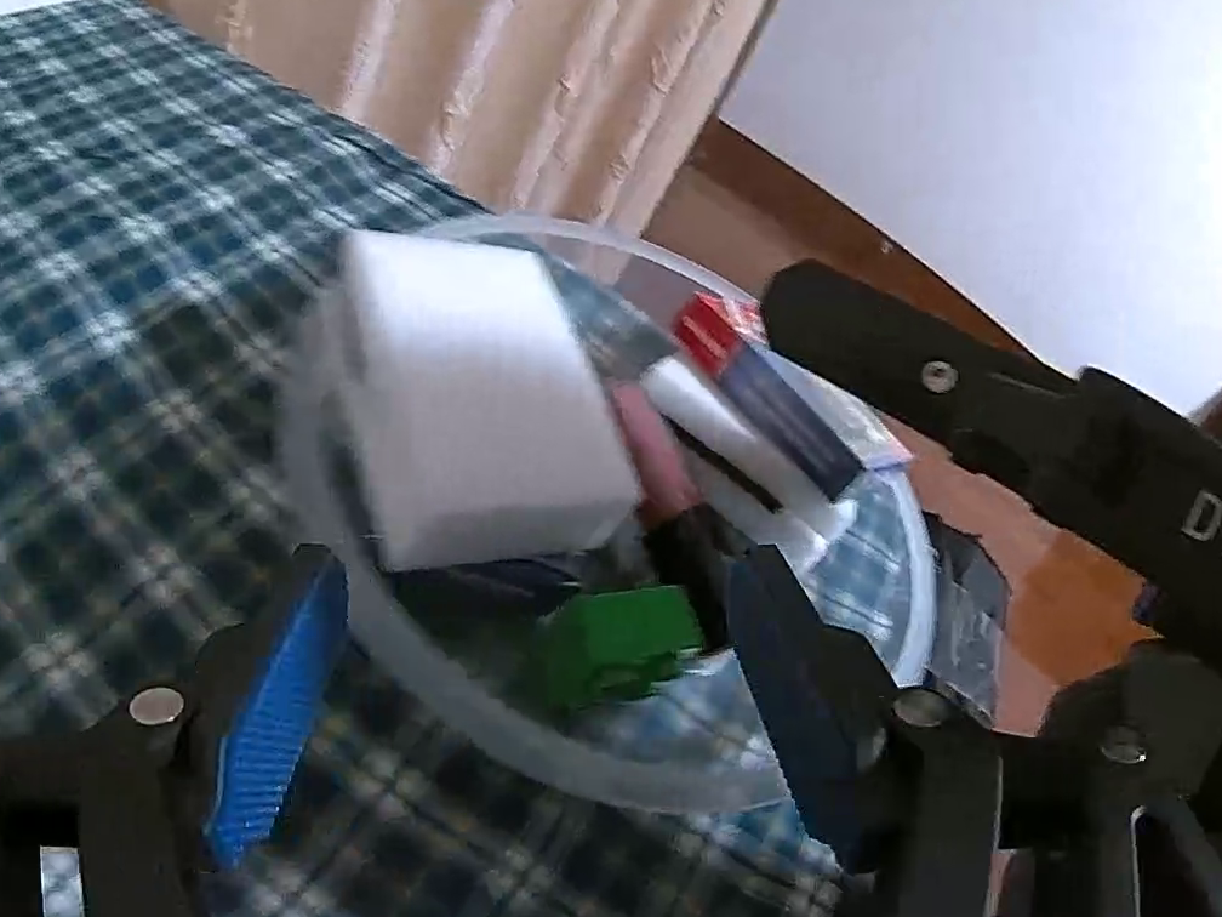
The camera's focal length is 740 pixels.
Would you mind estimating how wide the white foam block near (473, 399) is, in cm?

Approx. 6.4 centimetres.

How far off is the green block near (607, 645) from whoever took this picture, in cm?

Approx. 17.0 centimetres.

Tell me the distance from the camera to the white foam block near (473, 399). [cm]

Approx. 17.0 centimetres.

